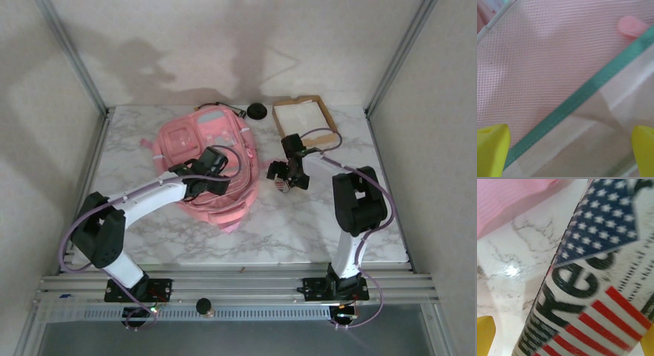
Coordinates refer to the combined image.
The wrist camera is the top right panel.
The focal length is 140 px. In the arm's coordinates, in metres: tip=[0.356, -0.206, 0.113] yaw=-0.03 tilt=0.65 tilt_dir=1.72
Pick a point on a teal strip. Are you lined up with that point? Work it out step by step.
Teal strip: pixel (599, 85)
Spot straight below the gripper: (572, 130)
Error right in the image ≈ 0.020 m
Error up in the image ≈ 0.033 m
Image right, in the arm's axes = (cos(yaw), sin(yaw)) = (cos(-0.03), sin(-0.03)) = (1.000, -0.030)
Image up, in the arm's axes = (-sin(yaw), cos(yaw)) = (0.030, 1.000)
Move = error right · image right + error up · image up = 0.020 · (1.000, -0.030) + 0.033 · (0.030, 1.000) = (0.021, 0.032) m
Target = tip + move = (0.356, -0.206) + (0.021, 0.032) = (0.377, -0.174) m
Distance to move = √(0.021² + 0.032²) = 0.038 m
Lined up (within 0.02 m)? 0.038 ≥ 0.02, so no
